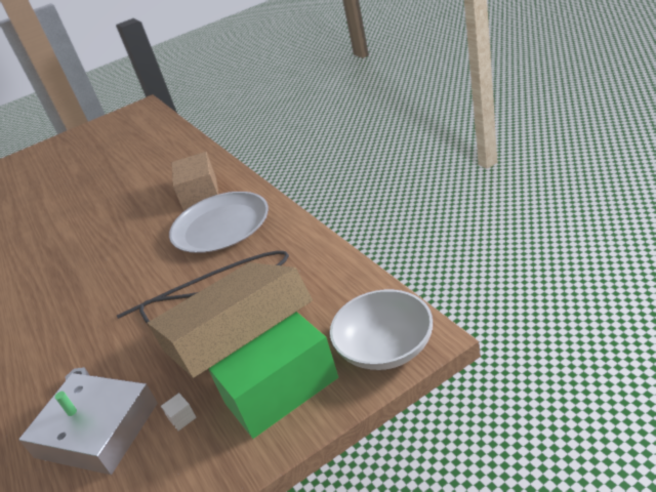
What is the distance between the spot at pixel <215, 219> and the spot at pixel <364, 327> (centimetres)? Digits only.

39.4

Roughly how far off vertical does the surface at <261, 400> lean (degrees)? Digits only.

0

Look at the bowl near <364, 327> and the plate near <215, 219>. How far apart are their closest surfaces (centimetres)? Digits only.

26.4

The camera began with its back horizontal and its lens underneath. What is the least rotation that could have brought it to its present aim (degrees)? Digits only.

54

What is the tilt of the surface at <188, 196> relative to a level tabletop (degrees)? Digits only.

90

